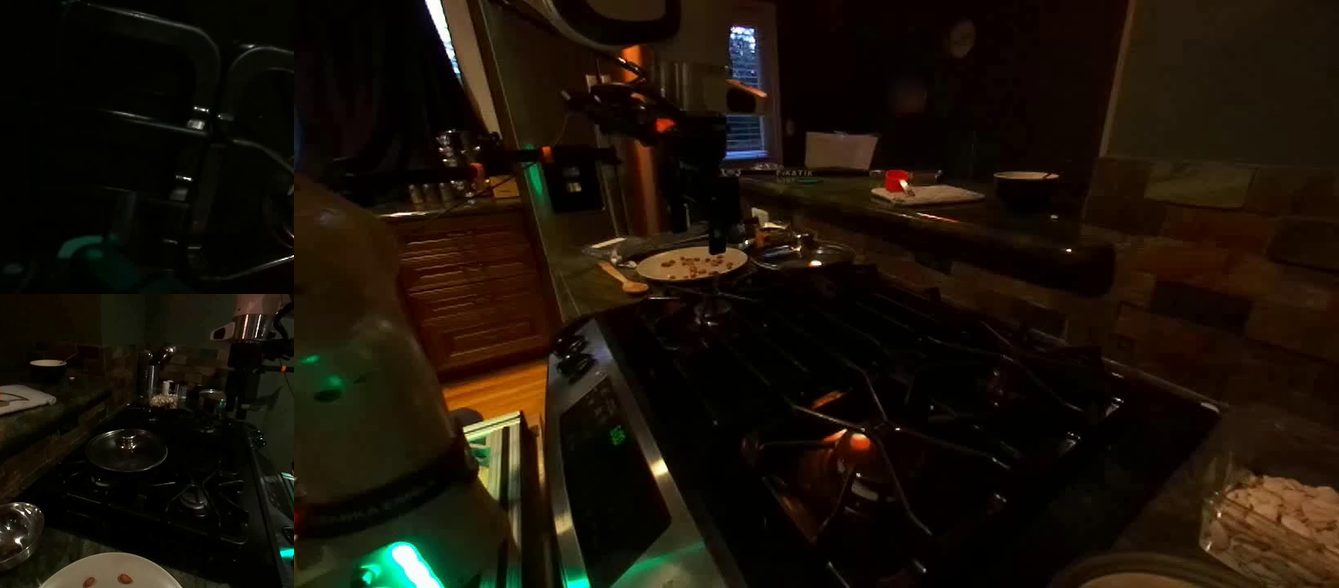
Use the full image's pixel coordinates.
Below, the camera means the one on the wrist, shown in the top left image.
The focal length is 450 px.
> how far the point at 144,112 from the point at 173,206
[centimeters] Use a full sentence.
The vector from the point at 144,112 to the point at 173,206 has a length of 6.9 cm.
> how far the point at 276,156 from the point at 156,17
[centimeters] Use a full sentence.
The vector from the point at 276,156 to the point at 156,17 has a length of 12.1 cm.
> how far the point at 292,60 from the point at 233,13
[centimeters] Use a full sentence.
The vector from the point at 292,60 to the point at 233,13 has a length of 5.3 cm.
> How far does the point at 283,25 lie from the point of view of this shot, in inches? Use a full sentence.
The camera sees the point at 283,25 at a depth of 11.9 in.
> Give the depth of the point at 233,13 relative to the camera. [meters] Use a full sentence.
The point at 233,13 appears at a camera distance of 0.295 m.
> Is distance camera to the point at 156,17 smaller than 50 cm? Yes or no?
yes
